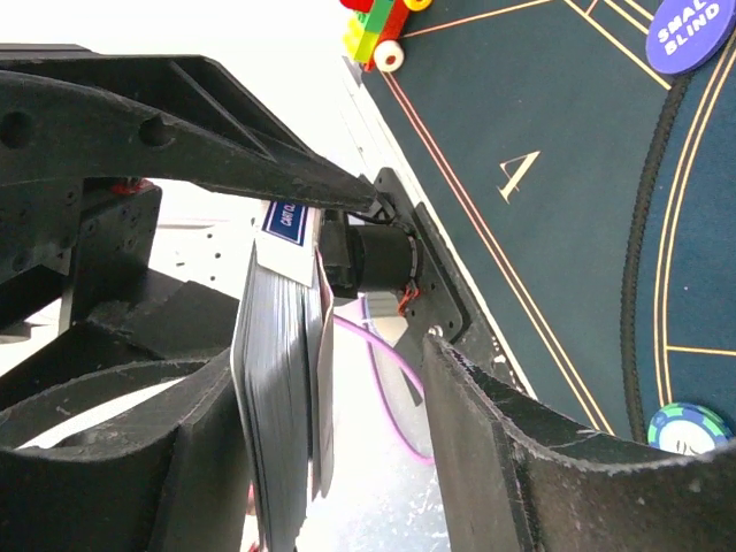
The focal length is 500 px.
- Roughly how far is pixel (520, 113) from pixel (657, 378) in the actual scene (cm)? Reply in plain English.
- The direct distance between pixel (520, 113) and pixel (657, 378) works out to 20.1 cm.
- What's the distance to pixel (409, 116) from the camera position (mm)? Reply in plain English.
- Pixel (409, 116) appears at a camera distance of 492 mm.
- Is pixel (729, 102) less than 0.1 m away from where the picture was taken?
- no
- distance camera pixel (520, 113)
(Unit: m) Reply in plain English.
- The depth of pixel (520, 113) is 0.365 m.
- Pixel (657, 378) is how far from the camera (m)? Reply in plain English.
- The range from the camera to pixel (657, 378) is 0.275 m.
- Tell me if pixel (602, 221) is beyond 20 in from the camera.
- no
